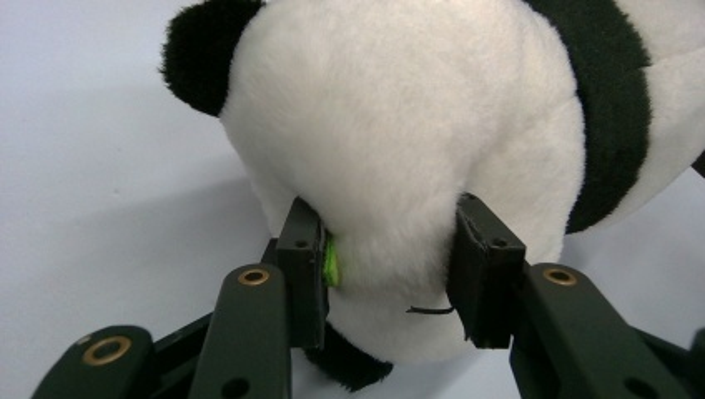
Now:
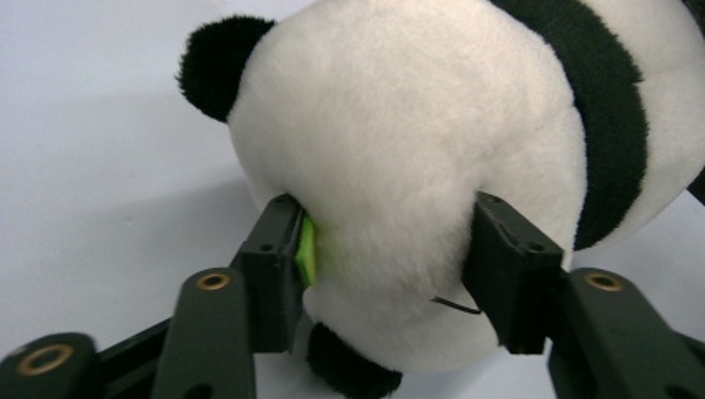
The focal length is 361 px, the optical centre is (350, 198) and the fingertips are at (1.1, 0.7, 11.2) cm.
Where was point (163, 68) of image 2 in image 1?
[143, 58]
